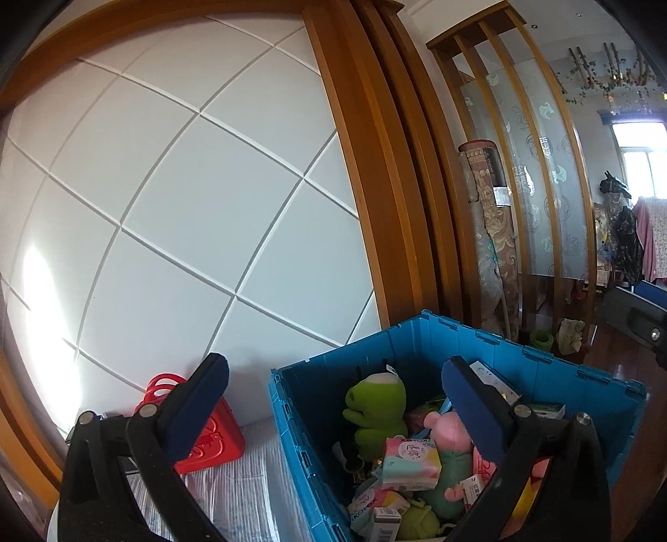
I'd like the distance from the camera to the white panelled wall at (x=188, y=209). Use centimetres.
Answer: 62.9 centimetres
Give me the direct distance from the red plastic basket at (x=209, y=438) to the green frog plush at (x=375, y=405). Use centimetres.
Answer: 44.7 centimetres
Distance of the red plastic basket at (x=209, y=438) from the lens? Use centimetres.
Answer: 52.7 centimetres
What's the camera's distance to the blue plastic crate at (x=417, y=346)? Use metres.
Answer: 0.616 metres
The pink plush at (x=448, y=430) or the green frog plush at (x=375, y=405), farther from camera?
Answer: the green frog plush
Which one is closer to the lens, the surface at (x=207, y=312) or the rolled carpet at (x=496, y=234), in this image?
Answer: the surface at (x=207, y=312)
